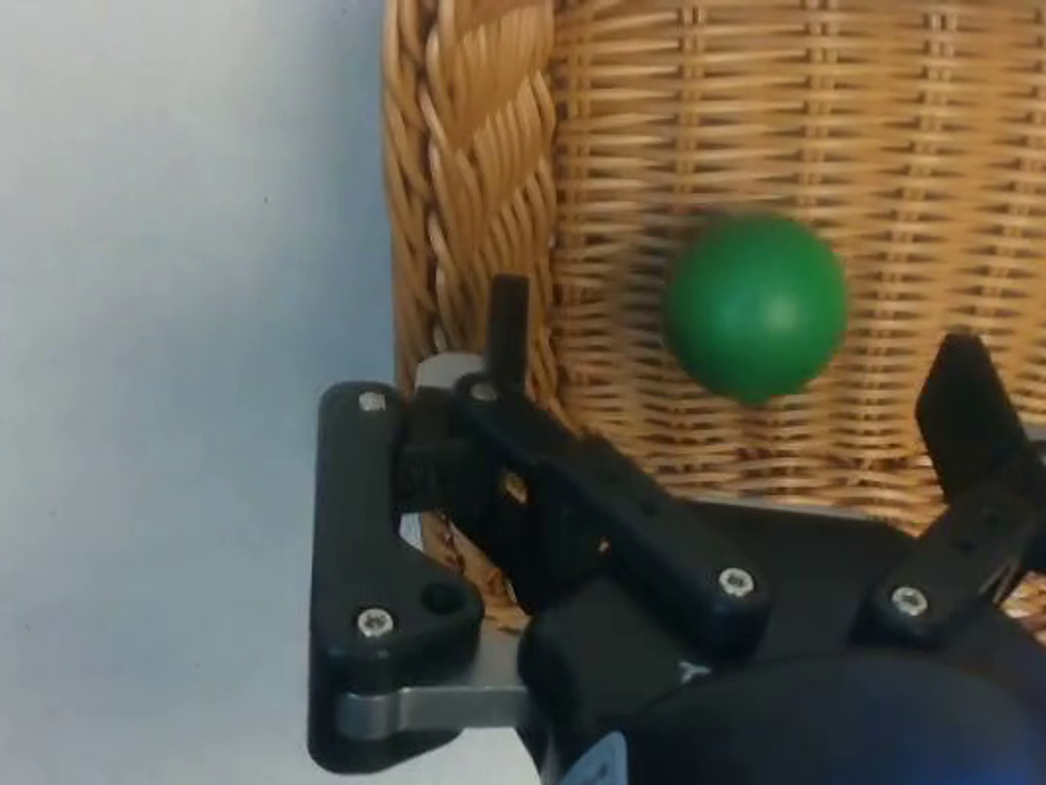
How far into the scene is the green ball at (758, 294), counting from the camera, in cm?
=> 27.4cm
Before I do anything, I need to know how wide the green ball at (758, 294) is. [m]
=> 0.044m
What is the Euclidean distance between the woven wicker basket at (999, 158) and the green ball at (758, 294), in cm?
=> 6.8cm
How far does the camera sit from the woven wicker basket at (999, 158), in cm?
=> 28.6cm
